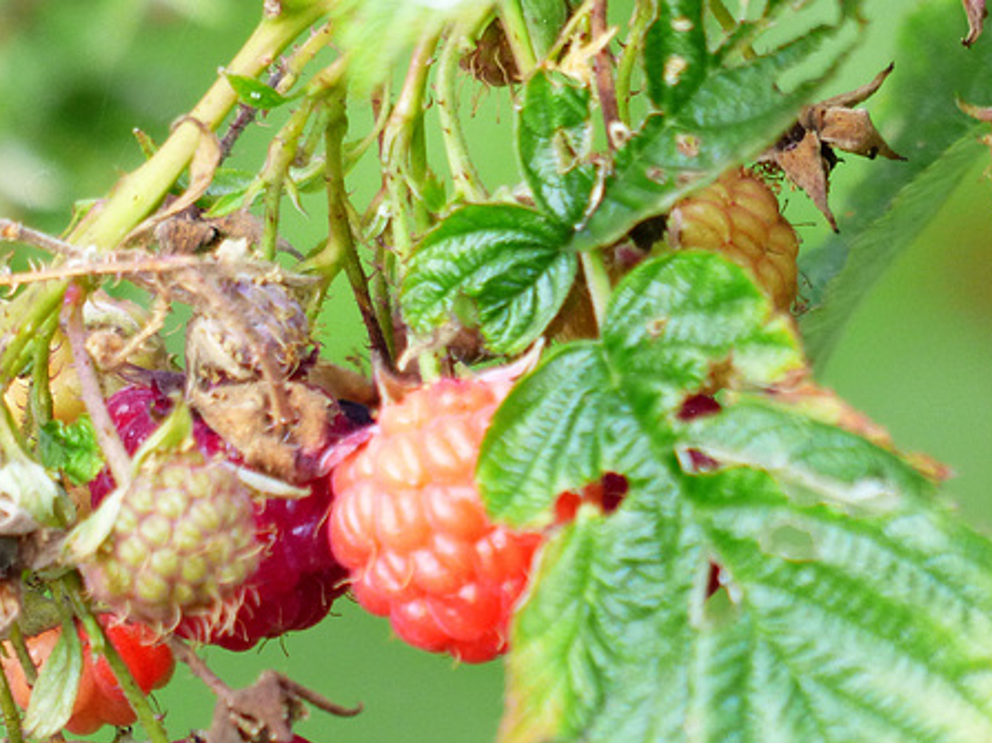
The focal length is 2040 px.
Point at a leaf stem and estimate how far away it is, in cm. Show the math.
Pixel: (347, 233)
Endpoints: (336, 94), (378, 362)
Span in pixels = sqrt((378 - 336)^2 + (362 - 94)^2) = 271 px
Physical span: about 1.9 cm
Depth = focal length * physical span / span in pixels = 2040 * 1.9 / 271 = 14.3 cm
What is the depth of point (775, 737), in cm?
12.0
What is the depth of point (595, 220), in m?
0.124
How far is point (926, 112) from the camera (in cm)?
16.5
